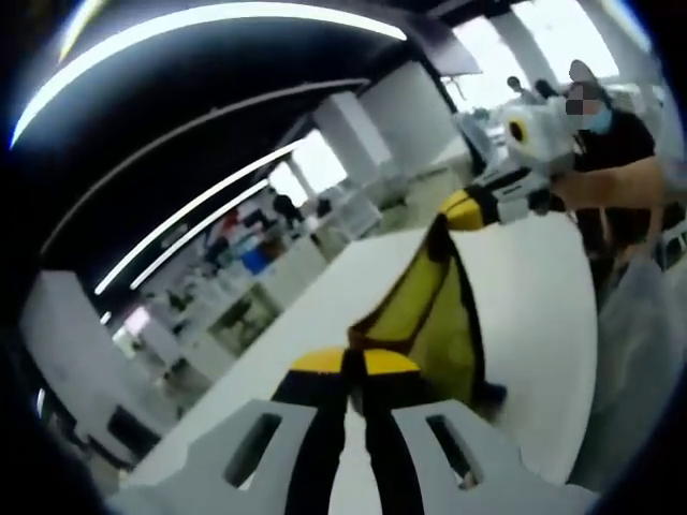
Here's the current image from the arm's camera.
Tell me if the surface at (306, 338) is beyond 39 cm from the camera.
Yep.
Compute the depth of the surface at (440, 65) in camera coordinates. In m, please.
Around 0.491 m.
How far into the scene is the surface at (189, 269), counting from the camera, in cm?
Around 495.8 cm.
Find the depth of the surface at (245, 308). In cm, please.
Around 295.3 cm.
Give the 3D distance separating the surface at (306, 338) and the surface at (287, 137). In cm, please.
Around 544.0 cm.
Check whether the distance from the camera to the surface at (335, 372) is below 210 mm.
Yep.
